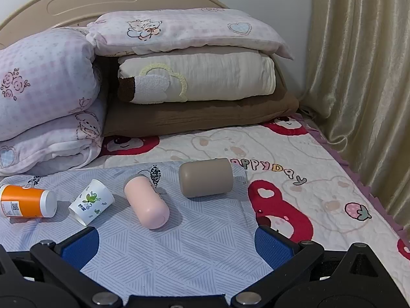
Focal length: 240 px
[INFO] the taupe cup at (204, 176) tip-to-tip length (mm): 109
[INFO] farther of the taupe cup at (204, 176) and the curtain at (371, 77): curtain
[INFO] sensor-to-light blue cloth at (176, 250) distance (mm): 418
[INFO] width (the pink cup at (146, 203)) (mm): 59
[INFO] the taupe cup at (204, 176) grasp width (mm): 73
